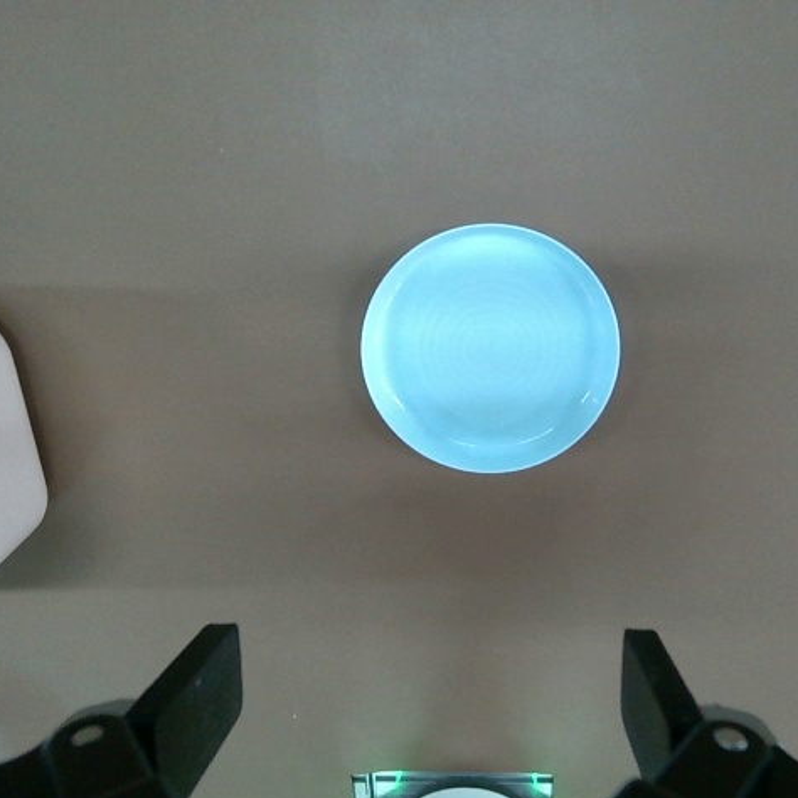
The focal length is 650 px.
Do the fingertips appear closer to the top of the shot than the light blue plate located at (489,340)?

Nope

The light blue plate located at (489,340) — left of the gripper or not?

Nope

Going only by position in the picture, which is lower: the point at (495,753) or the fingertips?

The point at (495,753)

